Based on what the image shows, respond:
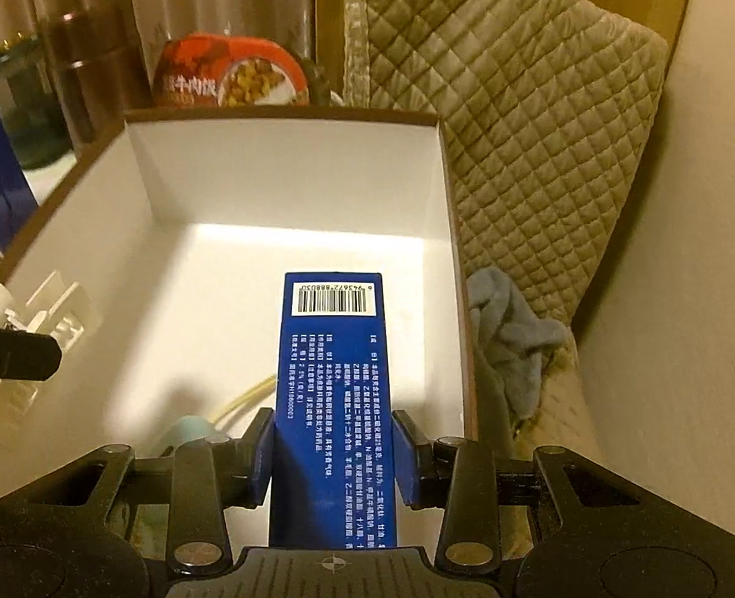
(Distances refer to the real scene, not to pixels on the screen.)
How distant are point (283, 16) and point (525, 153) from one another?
1018mm

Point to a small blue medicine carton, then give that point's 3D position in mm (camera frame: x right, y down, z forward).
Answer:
(330, 376), at (-11, 24, 141)

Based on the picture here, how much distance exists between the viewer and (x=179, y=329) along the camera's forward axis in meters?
0.316

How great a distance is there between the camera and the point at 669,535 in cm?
5.5

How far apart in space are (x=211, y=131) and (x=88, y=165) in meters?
0.095

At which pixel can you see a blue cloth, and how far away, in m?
(513, 339), 0.594 m

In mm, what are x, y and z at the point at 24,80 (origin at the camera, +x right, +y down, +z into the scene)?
(-398, -264, 391)

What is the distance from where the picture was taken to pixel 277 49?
0.382m

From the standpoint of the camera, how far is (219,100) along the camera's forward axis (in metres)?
0.428

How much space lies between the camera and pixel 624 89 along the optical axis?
0.469m

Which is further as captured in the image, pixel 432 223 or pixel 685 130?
pixel 685 130

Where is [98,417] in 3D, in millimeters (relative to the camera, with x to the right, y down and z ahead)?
(-177, 78, 263)

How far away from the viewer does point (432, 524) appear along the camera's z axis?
208mm

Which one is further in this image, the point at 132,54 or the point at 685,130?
the point at 685,130

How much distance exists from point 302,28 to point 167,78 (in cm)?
90.9

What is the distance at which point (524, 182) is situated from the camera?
569mm

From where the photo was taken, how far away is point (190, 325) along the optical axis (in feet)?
1.046

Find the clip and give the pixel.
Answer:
(37,320)

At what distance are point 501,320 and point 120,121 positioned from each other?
49.4cm
